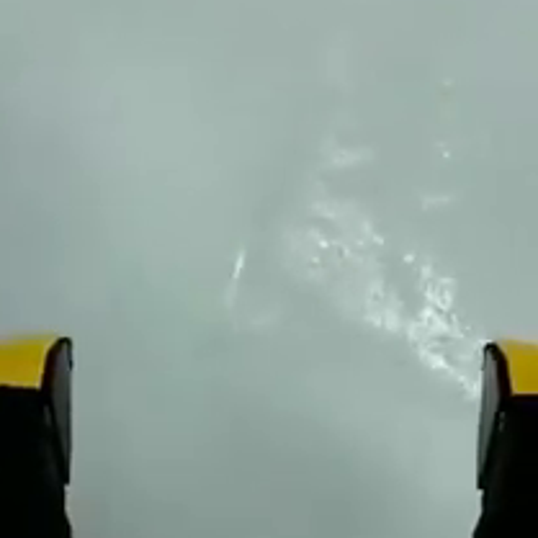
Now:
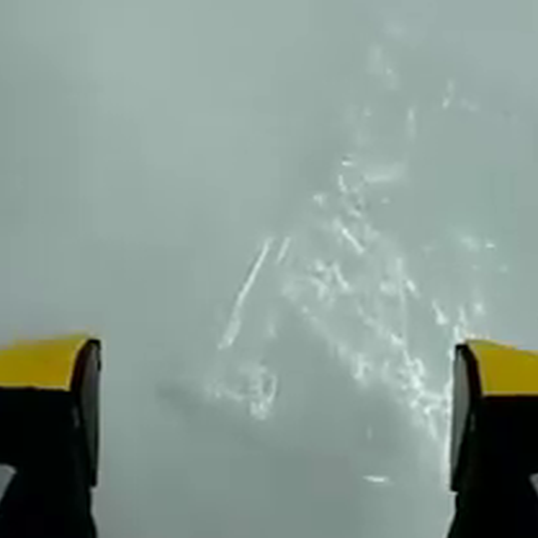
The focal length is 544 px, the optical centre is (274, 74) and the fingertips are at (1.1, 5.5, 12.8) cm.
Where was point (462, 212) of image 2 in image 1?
[436, 208]
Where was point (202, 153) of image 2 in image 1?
[199, 182]
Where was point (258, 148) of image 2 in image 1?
[248, 172]
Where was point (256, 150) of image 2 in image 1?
[246, 175]
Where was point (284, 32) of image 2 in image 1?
[257, 66]
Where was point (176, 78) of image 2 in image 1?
[168, 118]
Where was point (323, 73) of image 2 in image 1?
[295, 99]
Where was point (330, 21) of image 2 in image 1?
[296, 52]
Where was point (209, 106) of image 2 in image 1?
[201, 141]
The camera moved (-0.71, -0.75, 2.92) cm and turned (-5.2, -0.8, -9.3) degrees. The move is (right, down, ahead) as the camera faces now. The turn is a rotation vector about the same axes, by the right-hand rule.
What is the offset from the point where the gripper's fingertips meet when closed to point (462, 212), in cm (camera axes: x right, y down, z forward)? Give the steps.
In image 1: (436, 208)
Lens distortion: too large to triangulate
Depth ~ 18.3 cm
Right of the camera ~ 6.7 cm
Down from the camera ~ 4.9 cm
From the fingertips = (right, down, depth) - fingertips = (6.7, 4.9, 18.3) - (1.1, 5.5, 12.8) = (5.6, -0.6, 5.5) cm
Between the fingers? no
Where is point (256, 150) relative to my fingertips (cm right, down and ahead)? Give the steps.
In image 1: (246, 175)
Lens distortion: small
Corrected for the turn = (246, 175) rotated by (5.2, 0.8, 9.3) degrees = (242, 120)
Disparity in y = 120 - 150 = -30 px
Pixels from centre = 120 - 74 = 46 px
Depth = (focal length * move down - pixels from centre * move ahead) / disparity = (544 * (-0.75) - 46 * 2.92) / (-30) = (-408 - 134.32) / (-30) = -542.32 / (-30) = 18.1 cm
Right of the camera = (x - centre x) * depth / focal length = (256 - 274) * 18.1 / 544 = -0.6 cm
Down from the camera = (y - centre y) * depth / focal length = (150 - 74) * 18.1 / 544 = 2.5 cm
From the fingertips = (right, down, depth) - fingertips = (-0.6, 2.5, 18.1) - (1.1, 5.5, 12.8) = (-1.7, -3.0, 5.3) cm
Between the fingers? no
